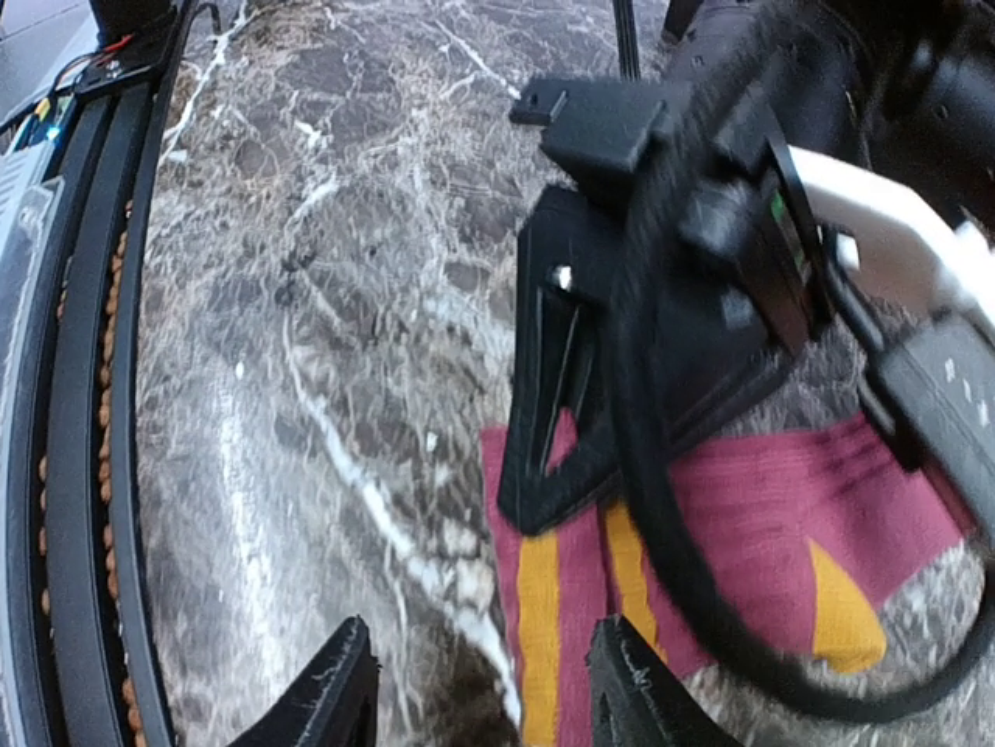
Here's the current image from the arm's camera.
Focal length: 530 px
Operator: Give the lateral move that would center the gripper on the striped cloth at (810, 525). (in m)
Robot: Just about 0.106 meters right.
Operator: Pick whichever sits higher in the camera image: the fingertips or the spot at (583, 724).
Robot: The fingertips are higher in the camera image.
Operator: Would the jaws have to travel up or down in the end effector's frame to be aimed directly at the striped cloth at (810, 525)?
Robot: Shift down.
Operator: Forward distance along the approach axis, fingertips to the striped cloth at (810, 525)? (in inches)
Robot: 2.0 inches from the fingertips.
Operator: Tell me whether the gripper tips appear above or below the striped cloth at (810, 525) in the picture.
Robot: In the picture, the gripper tips are below the striped cloth at (810, 525).
